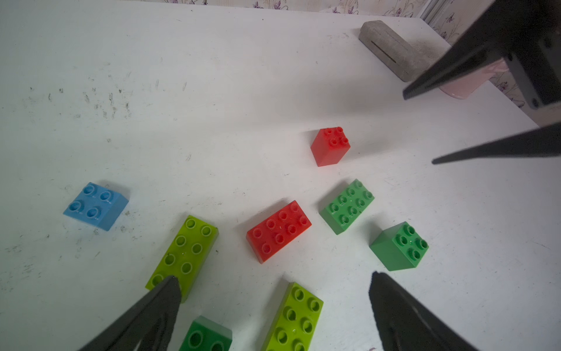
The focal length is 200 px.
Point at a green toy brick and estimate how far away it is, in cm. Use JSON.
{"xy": [400, 247], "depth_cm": 19.8}
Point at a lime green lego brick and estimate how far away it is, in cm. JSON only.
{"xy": [184, 259], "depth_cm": 17.2}
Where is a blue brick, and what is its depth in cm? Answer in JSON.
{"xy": [98, 205], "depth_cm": 17.9}
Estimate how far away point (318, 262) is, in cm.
21.4
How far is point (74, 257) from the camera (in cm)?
17.3
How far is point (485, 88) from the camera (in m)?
0.487
